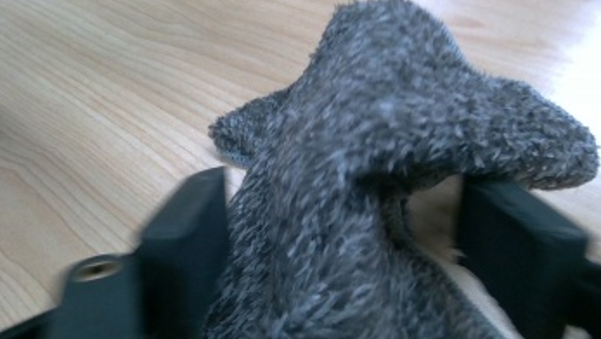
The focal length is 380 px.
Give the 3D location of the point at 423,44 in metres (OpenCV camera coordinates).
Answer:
(0.032, -0.033, 0.097)

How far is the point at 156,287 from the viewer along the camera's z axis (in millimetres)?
67

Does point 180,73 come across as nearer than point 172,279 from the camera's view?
No

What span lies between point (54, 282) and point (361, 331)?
12.3 cm

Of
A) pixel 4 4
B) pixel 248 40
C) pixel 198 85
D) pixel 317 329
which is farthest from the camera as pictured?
pixel 4 4

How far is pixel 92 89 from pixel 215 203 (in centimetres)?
16.0

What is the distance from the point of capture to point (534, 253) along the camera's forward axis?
6.6 centimetres

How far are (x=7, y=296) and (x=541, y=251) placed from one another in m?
0.17

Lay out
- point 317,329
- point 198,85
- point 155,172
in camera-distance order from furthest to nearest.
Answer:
point 198,85
point 155,172
point 317,329

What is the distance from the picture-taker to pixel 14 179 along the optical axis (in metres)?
0.17

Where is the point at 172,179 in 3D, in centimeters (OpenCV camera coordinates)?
(-5.4, 0.4, 16.2)

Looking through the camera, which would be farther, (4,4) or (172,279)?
(4,4)

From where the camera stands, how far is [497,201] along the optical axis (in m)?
0.08

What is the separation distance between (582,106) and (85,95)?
245mm

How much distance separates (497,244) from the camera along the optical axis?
0.252ft

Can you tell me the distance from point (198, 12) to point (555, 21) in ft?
0.70

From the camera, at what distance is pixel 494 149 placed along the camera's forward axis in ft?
0.26

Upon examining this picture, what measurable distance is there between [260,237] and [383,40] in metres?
0.06

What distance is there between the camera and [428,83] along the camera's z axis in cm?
8.6

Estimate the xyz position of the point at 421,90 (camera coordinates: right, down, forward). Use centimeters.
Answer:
(2.7, -1.8, 8.3)

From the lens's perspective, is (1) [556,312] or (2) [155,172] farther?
(2) [155,172]

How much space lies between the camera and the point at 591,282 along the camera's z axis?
0.207 ft

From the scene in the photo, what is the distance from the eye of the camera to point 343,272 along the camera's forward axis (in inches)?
2.68
